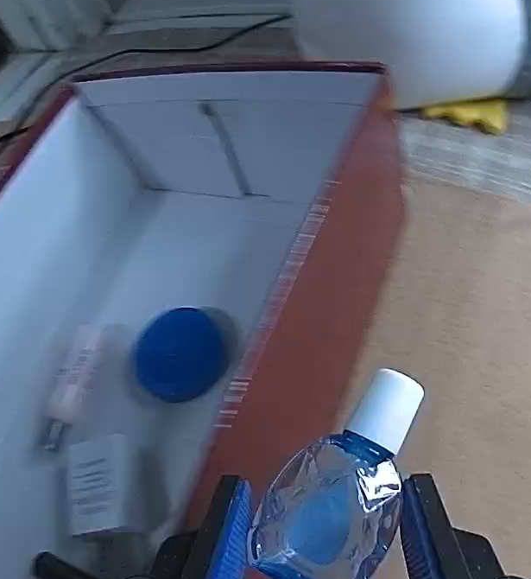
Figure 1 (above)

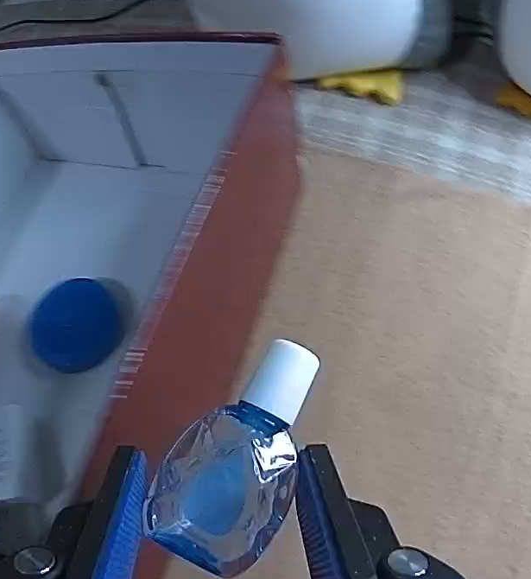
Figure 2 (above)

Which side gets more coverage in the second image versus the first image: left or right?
right
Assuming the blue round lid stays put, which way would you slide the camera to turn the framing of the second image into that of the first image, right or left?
left
